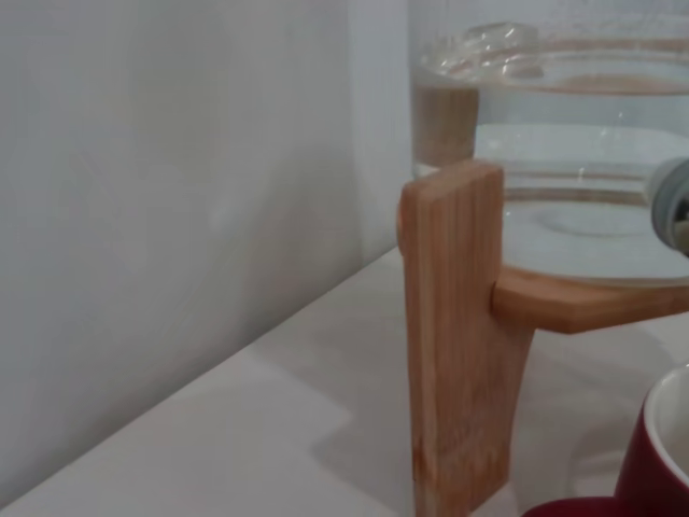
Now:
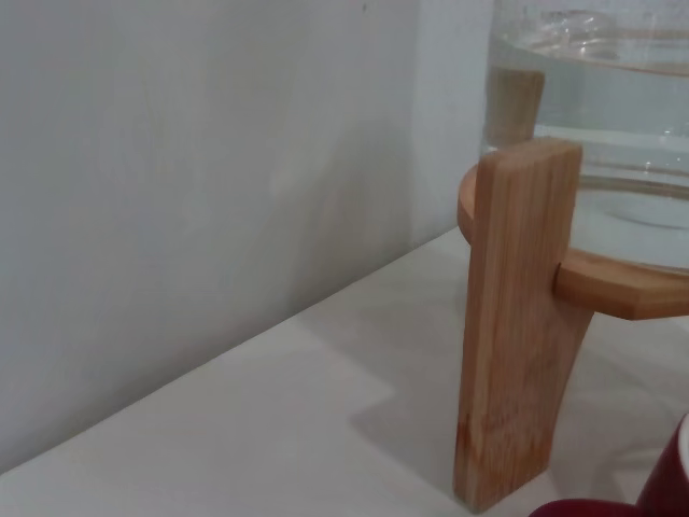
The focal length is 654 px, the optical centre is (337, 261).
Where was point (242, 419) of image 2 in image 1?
[199, 461]
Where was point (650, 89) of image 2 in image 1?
[564, 107]
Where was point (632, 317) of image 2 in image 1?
[569, 331]
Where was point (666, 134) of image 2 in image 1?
[589, 145]
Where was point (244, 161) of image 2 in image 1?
[181, 195]
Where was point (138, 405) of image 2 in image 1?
[91, 456]
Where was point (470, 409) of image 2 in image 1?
[422, 435]
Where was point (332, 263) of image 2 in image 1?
[284, 287]
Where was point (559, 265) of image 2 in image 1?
[494, 285]
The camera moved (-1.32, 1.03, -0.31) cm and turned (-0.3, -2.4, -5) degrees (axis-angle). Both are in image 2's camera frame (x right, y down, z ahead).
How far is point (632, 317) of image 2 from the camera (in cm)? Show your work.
Same point in image 1: (569, 331)
Lens distortion: small
Without the rotation = (569, 331) rotated by (0.3, 2.4, 5) degrees = (593, 350)
Disparity in x = 593 - 632 = -39 px
Pixels from centre = 593 - 337 = 256 px
Depth = (focal length * move right - pixels from centre * move ahead) / disparity = (654 * (-1.32) - 256 * (-0.31)) / (-39) = (-863.28 - (-79.36)) / (-39) = -783.92 / (-39) = 20.1 cm
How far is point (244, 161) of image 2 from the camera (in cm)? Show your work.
Same point in image 1: (181, 195)
Lens distortion: small
Without the rotation = (181, 195) rotated by (0.3, 2.4, 5) degrees = (216, 180)
Disparity in x = 216 - 244 = -28 px
Pixels from centre = 216 - 337 = -121 px
Depth = (focal length * move right - pixels from centre * move ahead) / disparity = (654 * (-1.32) - (-121) * (-0.31)) / (-28) = (-863.28 - 37.51) / (-28) = -900.79 / (-28) = 32.2 cm
